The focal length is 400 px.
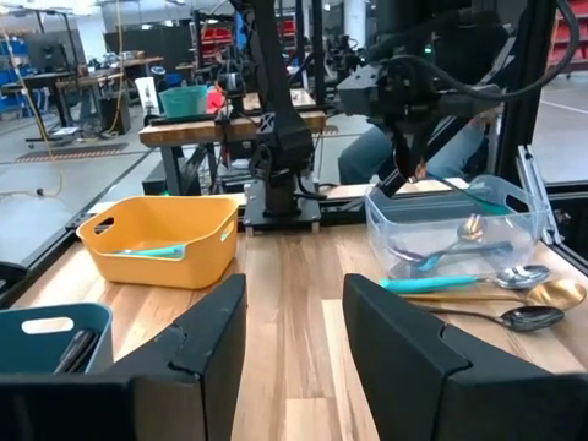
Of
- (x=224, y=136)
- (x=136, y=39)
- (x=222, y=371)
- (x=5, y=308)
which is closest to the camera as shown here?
(x=222, y=371)

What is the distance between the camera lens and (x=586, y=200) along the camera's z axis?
0.663 metres

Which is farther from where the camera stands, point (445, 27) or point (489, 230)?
point (489, 230)

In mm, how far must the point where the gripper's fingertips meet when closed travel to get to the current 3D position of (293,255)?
476

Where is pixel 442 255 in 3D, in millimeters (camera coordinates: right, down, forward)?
(184, 44, 510)

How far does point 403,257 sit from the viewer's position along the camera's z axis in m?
0.507

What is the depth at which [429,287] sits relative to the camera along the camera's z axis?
0.480 meters

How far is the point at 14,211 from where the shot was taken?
3.156 metres

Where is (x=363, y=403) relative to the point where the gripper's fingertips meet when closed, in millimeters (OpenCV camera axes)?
(57, 138, 234)

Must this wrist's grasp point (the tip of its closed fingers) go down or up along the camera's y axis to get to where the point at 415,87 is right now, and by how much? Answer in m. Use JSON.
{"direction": "up", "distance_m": 0.147}

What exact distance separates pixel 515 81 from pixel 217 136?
4.101 feet

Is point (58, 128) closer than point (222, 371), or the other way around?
point (222, 371)

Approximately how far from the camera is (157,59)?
4.815m

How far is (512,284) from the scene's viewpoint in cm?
47.6

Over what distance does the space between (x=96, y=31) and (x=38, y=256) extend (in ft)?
17.180

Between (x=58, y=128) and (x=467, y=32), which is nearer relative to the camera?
(x=467, y=32)

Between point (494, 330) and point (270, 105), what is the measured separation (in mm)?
415

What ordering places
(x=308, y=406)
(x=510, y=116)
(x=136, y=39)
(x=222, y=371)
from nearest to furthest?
(x=222, y=371), (x=308, y=406), (x=510, y=116), (x=136, y=39)

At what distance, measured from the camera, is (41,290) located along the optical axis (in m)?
0.527

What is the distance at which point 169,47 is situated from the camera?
4.808 meters

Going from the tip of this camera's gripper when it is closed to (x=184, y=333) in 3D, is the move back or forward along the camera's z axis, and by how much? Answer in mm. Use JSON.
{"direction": "back", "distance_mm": 42}

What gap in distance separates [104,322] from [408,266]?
0.354 metres

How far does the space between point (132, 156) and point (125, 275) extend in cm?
423.2

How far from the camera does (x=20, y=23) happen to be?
4540 millimetres

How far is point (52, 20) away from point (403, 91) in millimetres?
5717

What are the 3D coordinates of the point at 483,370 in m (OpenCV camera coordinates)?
(0.028, 0.022, 0.060)

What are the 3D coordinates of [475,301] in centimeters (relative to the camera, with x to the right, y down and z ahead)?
(20.4, 9.2, 46.2)
